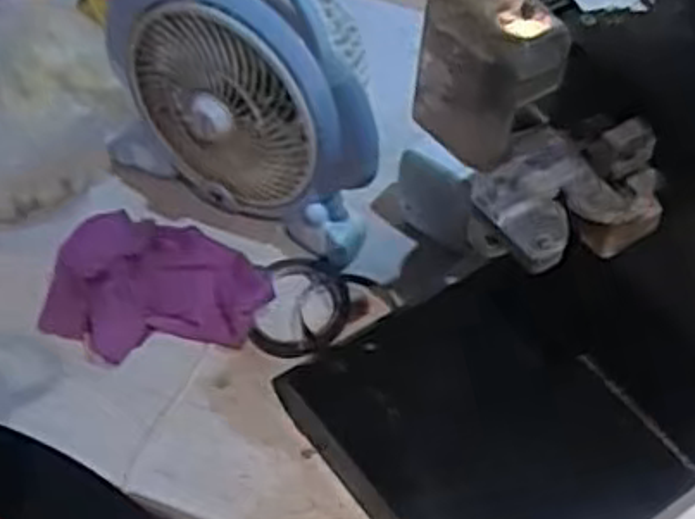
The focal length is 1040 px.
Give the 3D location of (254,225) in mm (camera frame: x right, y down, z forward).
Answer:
(-84, -30, 965)

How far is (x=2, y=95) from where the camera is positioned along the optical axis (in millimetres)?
987

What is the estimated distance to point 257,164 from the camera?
0.890 m

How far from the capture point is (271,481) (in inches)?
31.51

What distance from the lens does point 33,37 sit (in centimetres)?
100.1

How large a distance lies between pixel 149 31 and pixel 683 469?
53.5cm

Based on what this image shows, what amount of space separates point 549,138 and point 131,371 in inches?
18.17

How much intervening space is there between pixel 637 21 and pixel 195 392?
1.531 feet

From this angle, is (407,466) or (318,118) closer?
(407,466)

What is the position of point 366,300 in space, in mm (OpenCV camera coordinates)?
(17, 36, 907)

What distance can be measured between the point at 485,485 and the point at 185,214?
42.1 cm

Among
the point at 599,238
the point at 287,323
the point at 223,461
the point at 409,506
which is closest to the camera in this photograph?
the point at 599,238

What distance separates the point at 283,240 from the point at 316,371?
7.27 inches

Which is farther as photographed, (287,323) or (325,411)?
(287,323)

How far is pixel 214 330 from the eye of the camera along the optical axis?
885 millimetres

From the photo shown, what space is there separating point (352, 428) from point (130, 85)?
0.376m

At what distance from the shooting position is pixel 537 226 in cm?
49.2

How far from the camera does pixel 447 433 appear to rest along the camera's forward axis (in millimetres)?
752

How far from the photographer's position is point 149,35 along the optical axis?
0.867 meters

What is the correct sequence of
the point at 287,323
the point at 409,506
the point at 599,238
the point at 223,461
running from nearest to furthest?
the point at 599,238
the point at 409,506
the point at 223,461
the point at 287,323

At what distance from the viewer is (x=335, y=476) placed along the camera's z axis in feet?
2.585

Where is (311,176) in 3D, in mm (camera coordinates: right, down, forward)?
(-29, -68, 880)

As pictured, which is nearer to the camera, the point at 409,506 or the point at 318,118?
the point at 409,506
